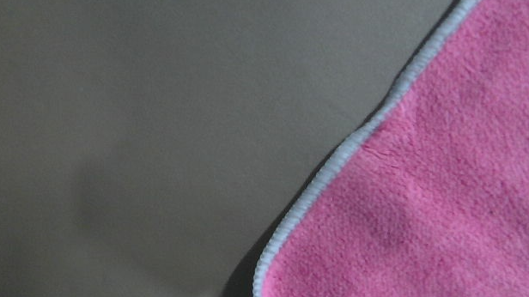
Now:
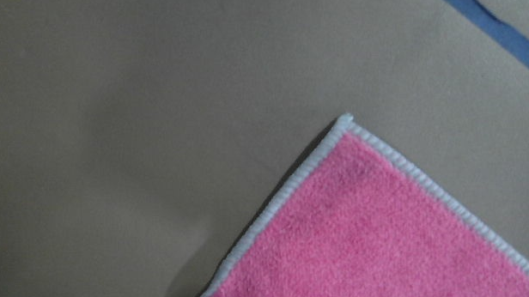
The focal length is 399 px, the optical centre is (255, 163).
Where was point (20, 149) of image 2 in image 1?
[58, 78]
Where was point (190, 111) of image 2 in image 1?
[254, 37]
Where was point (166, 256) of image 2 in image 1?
[220, 207]
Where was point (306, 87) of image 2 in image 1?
[389, 11]
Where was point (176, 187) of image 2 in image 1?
[235, 126]
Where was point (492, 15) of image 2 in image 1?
out of view
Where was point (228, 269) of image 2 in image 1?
[293, 224]
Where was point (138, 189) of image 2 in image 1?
[191, 127]
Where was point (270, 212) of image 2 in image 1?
[343, 157]
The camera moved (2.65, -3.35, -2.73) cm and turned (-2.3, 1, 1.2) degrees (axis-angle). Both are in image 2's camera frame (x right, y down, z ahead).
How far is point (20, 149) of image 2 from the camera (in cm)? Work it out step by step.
In image 1: (58, 78)
Lens distortion: small
With the camera's turn undone = (58, 78) rotated by (2.3, -1, -1.2) degrees = (45, 65)
Shift in y = 65 - 149 = -84 px
Pixels from centre = 65 - 163 = -98 px
Depth = (focal length * move down - pixels from centre * move ahead) / shift = (399 * (-3.35) - (-98) * (-2.73)) / (-84) = (-1336.65 - 267.54) / (-84) = -1604.19 / (-84) = 19.1 cm
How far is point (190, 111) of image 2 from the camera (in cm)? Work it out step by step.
In image 1: (254, 37)
Lens distortion: small
With the camera's turn undone = (254, 37) rotated by (2.3, -1, -1.2) degrees = (244, 19)
Shift in y = 19 - 111 = -92 px
Pixels from centre = 19 - 163 = -144 px
Depth = (focal length * move down - pixels from centre * move ahead) / shift = (399 * (-3.35) - (-144) * (-2.73)) / (-92) = (-1336.65 - 393.12) / (-92) = -1729.77 / (-92) = 18.8 cm
